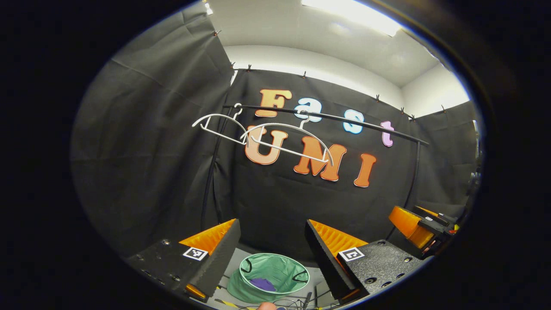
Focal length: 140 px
[request] what is distance of point (257,125) to the camera
Answer in inches. Just the number.
[reply] 41.3
[request] how about point (264,70), is it farther than 30 inches from the camera
[reply] Yes
[request] In terms of distance to the camera, which is greater: point (227,193) or point (190,201)?
[reply] point (227,193)
[request] What's the depth of point (381,181) in this frame? Answer in inches. Just the number.
[reply] 33.9
